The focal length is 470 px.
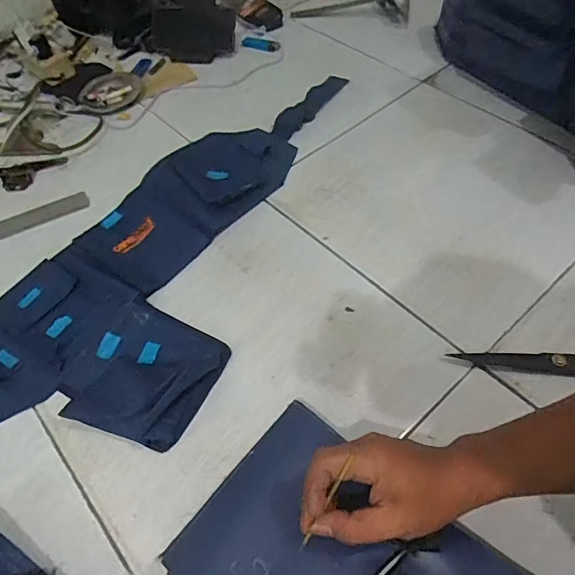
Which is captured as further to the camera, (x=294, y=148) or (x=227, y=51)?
(x=227, y=51)

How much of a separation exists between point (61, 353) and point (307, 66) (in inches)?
25.86

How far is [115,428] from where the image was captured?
1.623 feet

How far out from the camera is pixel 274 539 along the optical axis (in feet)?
1.290

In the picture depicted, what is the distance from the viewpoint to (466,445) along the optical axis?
37.4 centimetres

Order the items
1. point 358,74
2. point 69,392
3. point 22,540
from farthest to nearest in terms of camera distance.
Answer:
point 358,74 > point 69,392 > point 22,540

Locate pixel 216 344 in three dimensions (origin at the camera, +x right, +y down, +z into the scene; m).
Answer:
(-0.084, 0.067, 0.553)

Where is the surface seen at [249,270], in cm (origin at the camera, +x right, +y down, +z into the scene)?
(-5.0, -2.3, 61.8)

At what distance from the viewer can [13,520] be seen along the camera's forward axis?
0.459 m

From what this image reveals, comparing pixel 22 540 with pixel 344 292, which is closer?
pixel 22 540

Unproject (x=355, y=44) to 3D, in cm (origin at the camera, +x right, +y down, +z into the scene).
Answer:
(13.4, -47.9, 92.3)

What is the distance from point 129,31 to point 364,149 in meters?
0.575

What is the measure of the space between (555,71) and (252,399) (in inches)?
24.77

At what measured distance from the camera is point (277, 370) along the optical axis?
0.538 m

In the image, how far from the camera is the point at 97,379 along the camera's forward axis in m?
0.533

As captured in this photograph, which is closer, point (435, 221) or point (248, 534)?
point (248, 534)

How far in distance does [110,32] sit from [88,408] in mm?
818

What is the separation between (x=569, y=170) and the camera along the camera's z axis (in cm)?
69.5

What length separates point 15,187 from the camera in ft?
2.408

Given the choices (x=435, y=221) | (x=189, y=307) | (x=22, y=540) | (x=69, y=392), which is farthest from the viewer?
(x=435, y=221)

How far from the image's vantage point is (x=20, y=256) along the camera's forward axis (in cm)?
64.4

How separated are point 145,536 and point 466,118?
76.0 centimetres

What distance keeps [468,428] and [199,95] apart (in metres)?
0.704
